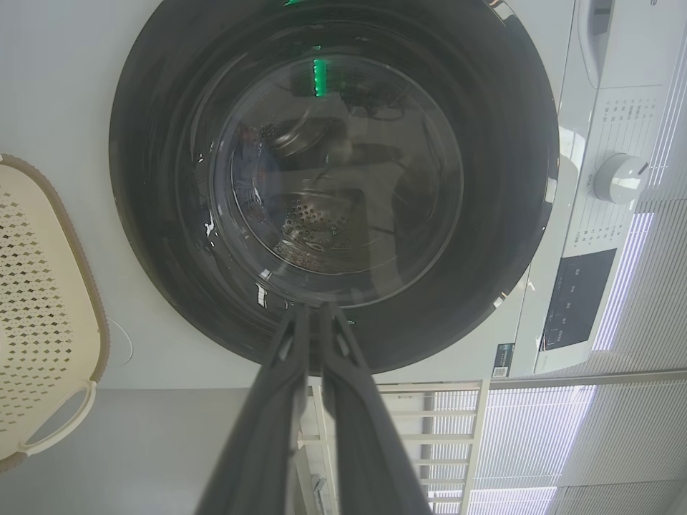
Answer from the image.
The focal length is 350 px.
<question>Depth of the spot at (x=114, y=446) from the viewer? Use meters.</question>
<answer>~0.620 m</answer>
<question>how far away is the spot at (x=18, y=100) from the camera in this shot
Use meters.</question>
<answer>~0.361 m</answer>
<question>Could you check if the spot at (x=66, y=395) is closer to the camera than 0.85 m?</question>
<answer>Yes</answer>
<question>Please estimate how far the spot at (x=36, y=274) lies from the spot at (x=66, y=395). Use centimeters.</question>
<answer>~16.0 cm</answer>
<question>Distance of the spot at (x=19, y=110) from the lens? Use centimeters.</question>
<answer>~36.6 cm</answer>
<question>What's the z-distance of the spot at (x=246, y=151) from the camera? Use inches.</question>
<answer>~15.7 in</answer>
